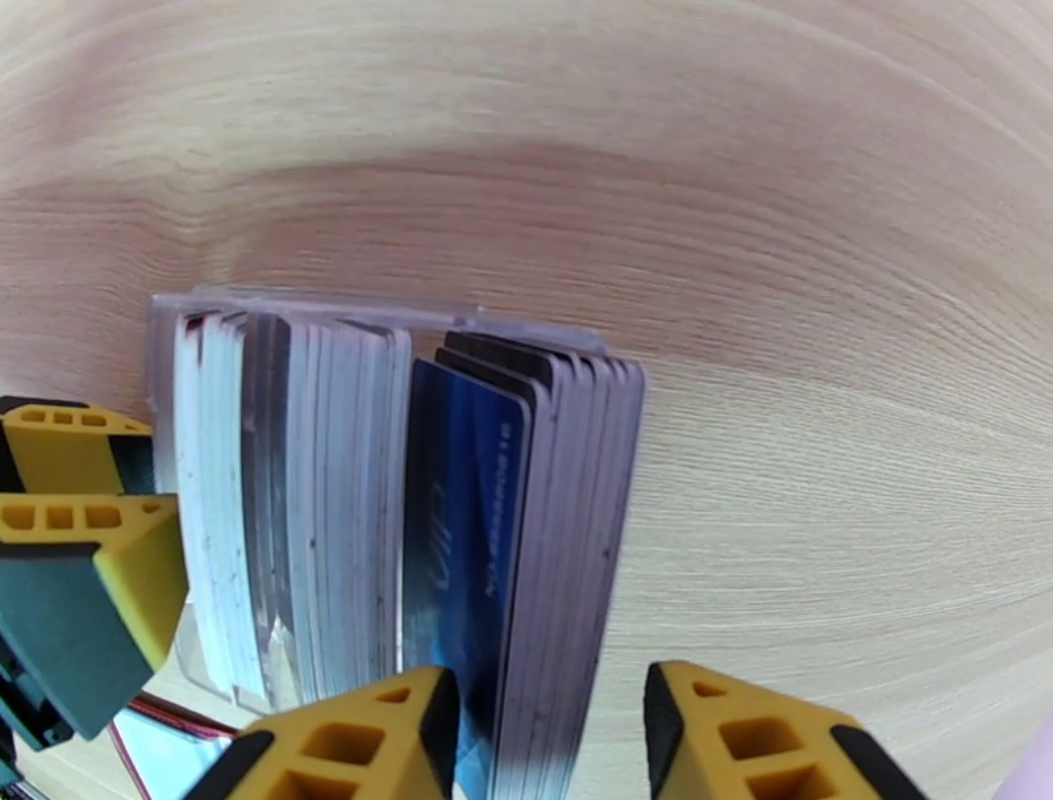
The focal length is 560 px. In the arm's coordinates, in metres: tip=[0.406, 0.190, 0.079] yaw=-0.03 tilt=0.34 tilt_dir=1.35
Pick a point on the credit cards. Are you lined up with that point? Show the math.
Credit cards: at (461, 528)
Going straight down, the gripper lands at: (557, 688)
Offset right in the image: about -0.016 m
Offset up in the image: about 0.031 m
Image right, in the arm's axes = (cos(yaw), sin(yaw)) = (cos(-0.03), sin(-0.03)) = (1.000, -0.030)
Image up, in the arm's axes = (-sin(yaw), cos(yaw)) = (0.030, 1.000)
Move = offset right * image right + offset up * image up = -0.016 * (1.000, -0.030) + 0.031 * (0.030, 1.000) = (-0.015, 0.031) m
Goal = tip + move = (0.406, 0.190) + (-0.015, 0.031) = (0.391, 0.221) m
Distance to move = sqrt((-0.015)^2 + 0.031^2) = 0.034 m
Lined up (within 0.02 m)? 0.034 >= 0.02, so no
